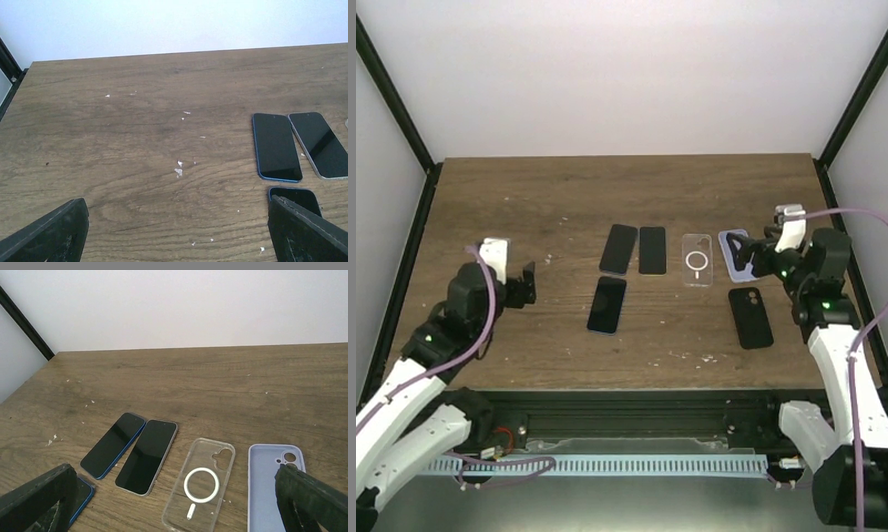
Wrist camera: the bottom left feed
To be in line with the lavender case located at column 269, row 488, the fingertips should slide 13 cm right.
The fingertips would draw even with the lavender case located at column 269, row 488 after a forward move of 15 cm.
